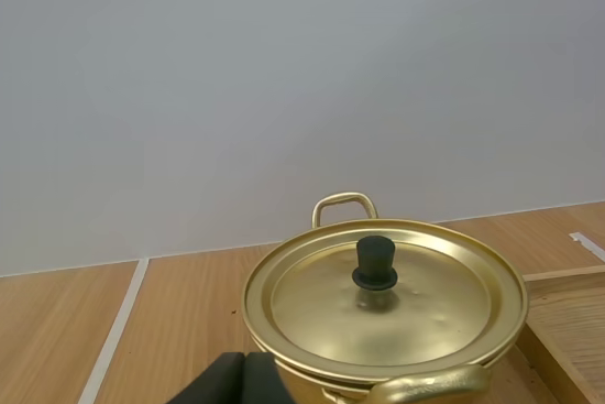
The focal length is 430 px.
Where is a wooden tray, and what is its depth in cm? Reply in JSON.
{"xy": [579, 336], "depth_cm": 29.8}
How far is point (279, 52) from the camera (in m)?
0.382
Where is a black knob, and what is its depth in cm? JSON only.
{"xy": [376, 275], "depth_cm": 25.6}
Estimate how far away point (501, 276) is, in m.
0.261
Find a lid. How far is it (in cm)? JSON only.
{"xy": [374, 299], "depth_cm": 25.0}
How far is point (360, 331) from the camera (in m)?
0.233
